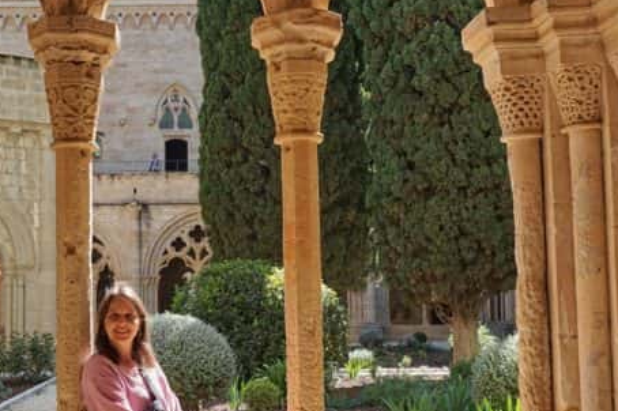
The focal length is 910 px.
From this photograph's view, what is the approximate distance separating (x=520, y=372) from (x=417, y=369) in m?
10.4

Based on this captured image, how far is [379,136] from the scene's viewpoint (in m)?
11.4

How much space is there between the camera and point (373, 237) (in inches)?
530

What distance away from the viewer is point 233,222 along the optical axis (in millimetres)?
14238

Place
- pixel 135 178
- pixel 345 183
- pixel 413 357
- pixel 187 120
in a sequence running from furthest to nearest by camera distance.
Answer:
pixel 187 120
pixel 135 178
pixel 413 357
pixel 345 183

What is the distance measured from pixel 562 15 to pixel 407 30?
7454 millimetres

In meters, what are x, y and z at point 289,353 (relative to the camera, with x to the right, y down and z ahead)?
(-0.08, 0.59, 3.65)

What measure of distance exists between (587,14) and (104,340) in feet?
7.23

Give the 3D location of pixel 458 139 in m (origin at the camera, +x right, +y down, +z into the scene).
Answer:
(1.66, -0.74, 10.81)

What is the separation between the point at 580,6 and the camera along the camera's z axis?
12.1 feet

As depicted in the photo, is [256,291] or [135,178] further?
[135,178]

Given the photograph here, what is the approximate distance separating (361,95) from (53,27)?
9.86m

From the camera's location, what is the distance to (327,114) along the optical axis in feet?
43.6

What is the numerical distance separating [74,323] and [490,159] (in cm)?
793

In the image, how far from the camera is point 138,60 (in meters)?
25.5

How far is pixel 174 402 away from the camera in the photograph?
346 cm

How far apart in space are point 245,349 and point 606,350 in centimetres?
569

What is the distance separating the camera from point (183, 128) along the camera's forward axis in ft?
85.1

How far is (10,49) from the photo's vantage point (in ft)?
80.4

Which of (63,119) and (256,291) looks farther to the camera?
(256,291)

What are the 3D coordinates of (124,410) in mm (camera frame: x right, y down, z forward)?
(-659, 736, 3171)

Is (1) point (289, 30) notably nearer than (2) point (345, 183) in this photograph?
Yes

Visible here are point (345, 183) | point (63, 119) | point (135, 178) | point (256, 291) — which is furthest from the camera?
point (135, 178)
